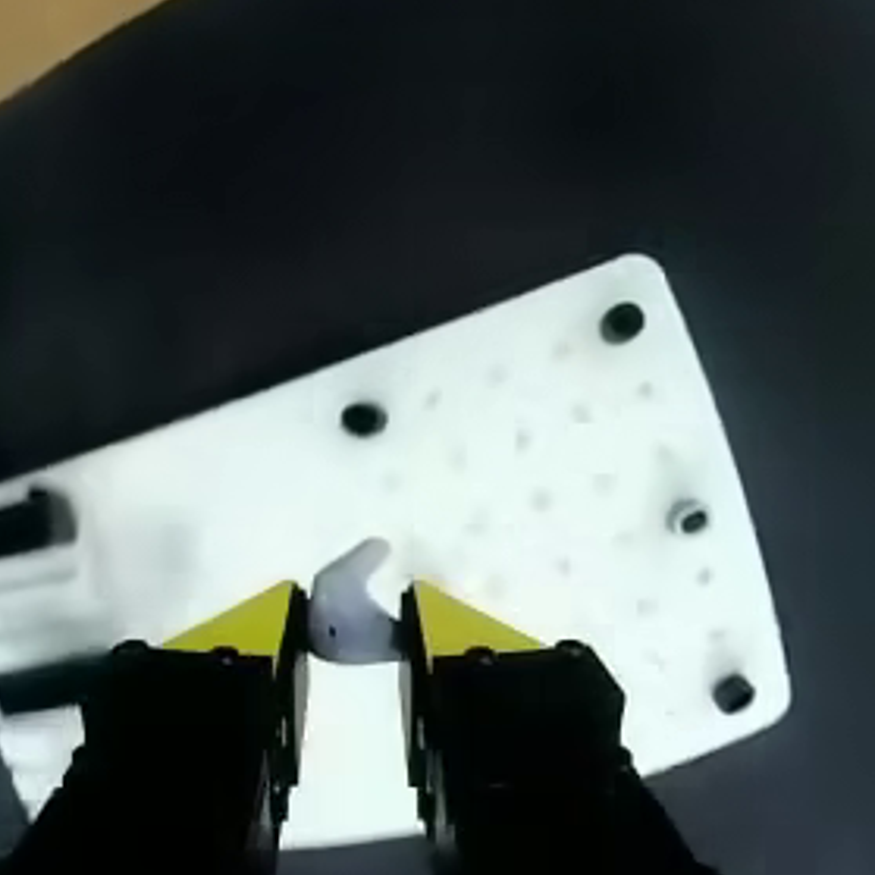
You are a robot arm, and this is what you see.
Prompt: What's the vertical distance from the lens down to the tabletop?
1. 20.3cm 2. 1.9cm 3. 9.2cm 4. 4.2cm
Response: 1. 20.3cm

